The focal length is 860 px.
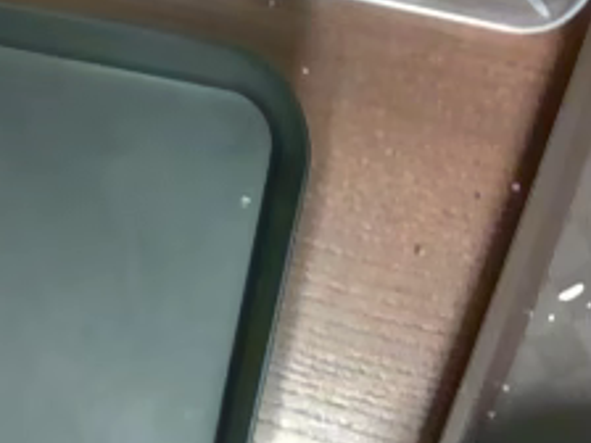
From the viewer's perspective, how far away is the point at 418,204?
23.9cm

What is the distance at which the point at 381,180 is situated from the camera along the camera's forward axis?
23.9 centimetres

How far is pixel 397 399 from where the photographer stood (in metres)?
0.246

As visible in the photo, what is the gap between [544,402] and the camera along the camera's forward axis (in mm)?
241

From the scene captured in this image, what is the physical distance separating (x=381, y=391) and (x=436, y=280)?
0.035m

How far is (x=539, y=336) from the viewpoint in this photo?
9.41 inches

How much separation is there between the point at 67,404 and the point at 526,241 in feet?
0.448

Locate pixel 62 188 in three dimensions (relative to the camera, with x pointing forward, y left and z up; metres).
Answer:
(0.237, 0.066, 0.009)

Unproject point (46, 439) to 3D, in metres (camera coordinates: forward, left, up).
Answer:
(0.245, 0.073, -0.063)

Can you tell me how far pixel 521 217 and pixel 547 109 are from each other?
30 mm

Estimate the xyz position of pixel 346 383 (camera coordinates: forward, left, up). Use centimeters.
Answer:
(24.5, -1.4, -4.6)

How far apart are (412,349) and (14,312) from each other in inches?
4.47

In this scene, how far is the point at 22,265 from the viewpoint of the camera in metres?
0.240

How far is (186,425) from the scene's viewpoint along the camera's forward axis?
0.244m

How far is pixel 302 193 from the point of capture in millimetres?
235

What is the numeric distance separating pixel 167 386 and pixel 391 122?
0.318 ft

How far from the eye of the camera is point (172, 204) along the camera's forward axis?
0.237 metres
